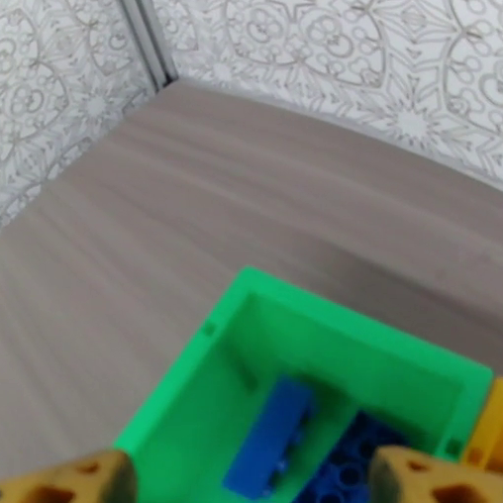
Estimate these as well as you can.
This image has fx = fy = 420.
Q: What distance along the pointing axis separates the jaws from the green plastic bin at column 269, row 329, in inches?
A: It's 4 inches.
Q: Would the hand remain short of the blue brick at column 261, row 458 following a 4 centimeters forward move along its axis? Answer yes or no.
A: yes
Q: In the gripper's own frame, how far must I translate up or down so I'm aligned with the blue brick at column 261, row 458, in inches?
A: The gripper should go 3 inches down.
